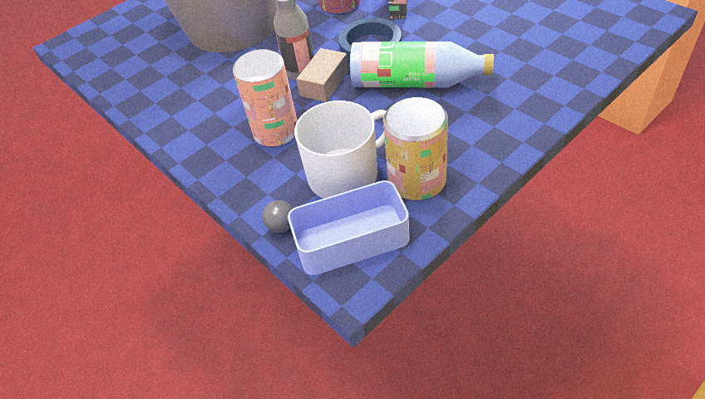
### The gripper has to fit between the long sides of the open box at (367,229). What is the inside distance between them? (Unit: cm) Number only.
6.4

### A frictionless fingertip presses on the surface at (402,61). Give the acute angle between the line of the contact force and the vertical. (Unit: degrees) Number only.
44

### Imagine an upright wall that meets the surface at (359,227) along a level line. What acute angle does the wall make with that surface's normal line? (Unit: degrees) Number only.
0

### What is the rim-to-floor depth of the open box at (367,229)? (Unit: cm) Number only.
4.4

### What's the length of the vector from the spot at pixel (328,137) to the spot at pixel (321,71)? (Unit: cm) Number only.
13.9

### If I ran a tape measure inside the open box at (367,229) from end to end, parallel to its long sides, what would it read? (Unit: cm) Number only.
12.7

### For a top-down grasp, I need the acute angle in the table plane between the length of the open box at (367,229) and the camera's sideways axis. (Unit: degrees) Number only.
18

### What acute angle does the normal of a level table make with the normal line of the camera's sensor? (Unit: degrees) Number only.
41

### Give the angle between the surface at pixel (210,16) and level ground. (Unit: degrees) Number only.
79

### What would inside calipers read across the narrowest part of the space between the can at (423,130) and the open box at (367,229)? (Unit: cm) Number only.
1.5

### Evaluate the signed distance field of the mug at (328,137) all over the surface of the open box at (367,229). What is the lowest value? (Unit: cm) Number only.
2.3

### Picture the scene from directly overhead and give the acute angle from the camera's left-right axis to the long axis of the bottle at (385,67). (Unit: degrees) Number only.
8

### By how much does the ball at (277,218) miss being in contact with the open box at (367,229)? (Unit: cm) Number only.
0.5

